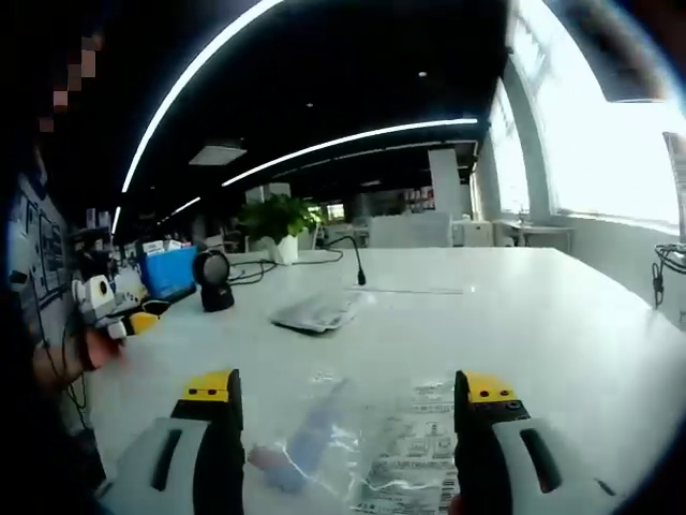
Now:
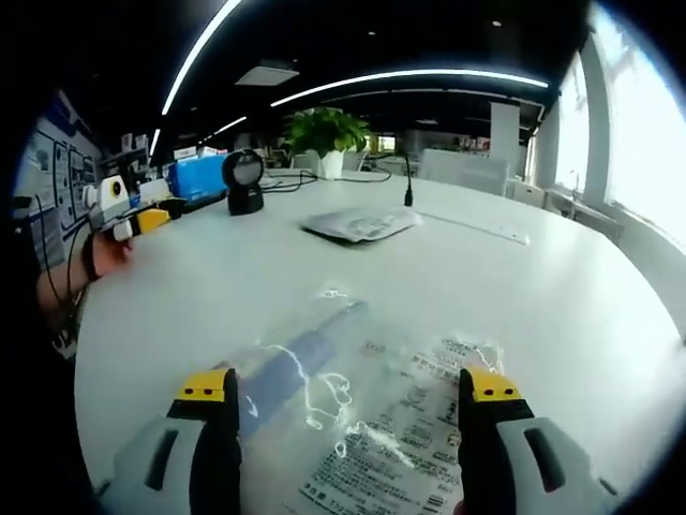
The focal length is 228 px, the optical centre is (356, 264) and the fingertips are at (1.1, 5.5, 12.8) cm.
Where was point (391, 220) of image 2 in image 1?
[349, 305]
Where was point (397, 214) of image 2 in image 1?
[353, 297]
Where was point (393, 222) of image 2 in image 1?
[351, 307]
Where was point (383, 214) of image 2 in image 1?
[340, 299]
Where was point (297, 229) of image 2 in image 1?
[268, 323]
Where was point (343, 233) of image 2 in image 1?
[309, 325]
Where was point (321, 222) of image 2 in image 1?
[287, 316]
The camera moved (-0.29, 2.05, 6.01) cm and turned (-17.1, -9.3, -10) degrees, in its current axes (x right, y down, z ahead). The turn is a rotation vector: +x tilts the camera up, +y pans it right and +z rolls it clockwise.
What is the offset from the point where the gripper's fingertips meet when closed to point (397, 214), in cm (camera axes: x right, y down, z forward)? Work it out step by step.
Match in image 1: (353, 297)
Lens distortion: too large to triangulate
Depth: about 35.3 cm
Right of the camera: about 6.4 cm
Down from the camera: about -8.1 cm
Offset = (right, down, depth) - fingertips = (6.4, -8.1, 35.3) - (1.1, 5.5, 12.8) = (5.3, -13.6, 22.5) cm
Would closing now pinch that exact spot? no
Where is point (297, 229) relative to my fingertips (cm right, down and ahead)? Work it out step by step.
Match in image 1: (268, 323)
Lens distortion: too large to triangulate
Depth: about 34.2 cm
Right of the camera: about -9.2 cm
Down from the camera: about -5.6 cm
Offset = (right, down, depth) - fingertips = (-9.2, -5.6, 34.2) - (1.1, 5.5, 12.8) = (-10.3, -11.1, 21.4) cm
Would closing now pinch that exact spot? no
